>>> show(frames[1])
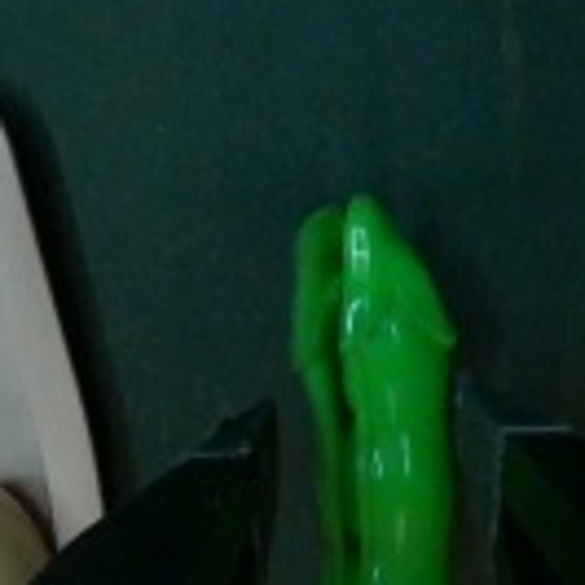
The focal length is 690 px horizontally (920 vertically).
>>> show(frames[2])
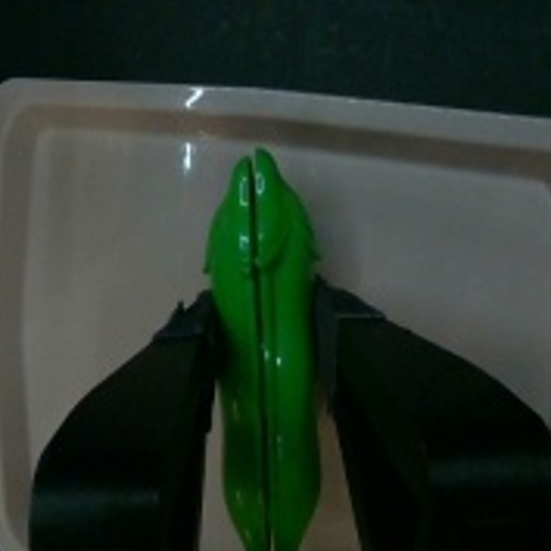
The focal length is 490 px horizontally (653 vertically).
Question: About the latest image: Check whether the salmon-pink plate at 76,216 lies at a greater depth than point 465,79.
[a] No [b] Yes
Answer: b

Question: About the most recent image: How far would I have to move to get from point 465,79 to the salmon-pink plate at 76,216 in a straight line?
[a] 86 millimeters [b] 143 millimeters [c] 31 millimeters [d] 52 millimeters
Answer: b

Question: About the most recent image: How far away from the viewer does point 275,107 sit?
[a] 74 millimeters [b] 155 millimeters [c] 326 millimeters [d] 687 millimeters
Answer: b

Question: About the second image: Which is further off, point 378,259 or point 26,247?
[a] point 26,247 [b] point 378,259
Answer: a

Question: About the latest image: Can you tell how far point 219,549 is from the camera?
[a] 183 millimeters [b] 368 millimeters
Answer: a

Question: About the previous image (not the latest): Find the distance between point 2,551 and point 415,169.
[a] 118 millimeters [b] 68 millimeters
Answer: a

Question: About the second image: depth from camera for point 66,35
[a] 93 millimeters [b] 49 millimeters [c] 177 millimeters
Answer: c

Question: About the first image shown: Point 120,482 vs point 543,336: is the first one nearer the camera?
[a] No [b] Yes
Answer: a

